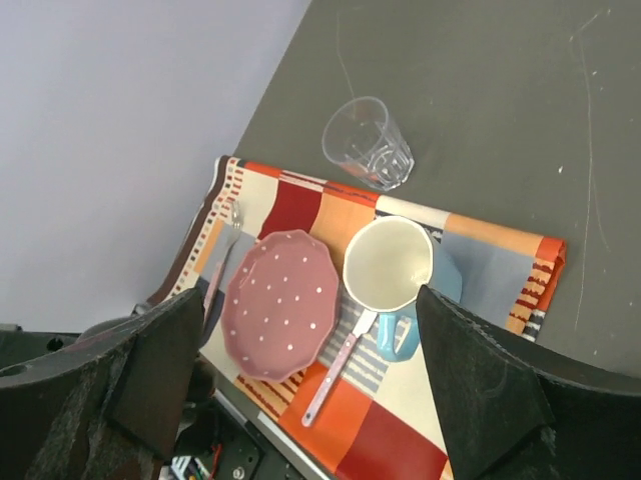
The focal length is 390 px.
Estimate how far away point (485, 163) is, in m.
0.422
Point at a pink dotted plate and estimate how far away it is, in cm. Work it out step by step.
Pixel: (281, 299)
Opposite edges: (241, 370), (319, 242)
Size in the image = √((319 − 241)² + (370 − 242)²) = 150 px
Physical size ≈ 19.3 cm
Distance from the camera = focal length × physical size / size in the image = 390 × 19.3 / 150 = 50.2 cm
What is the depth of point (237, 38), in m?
0.695
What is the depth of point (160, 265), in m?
0.718
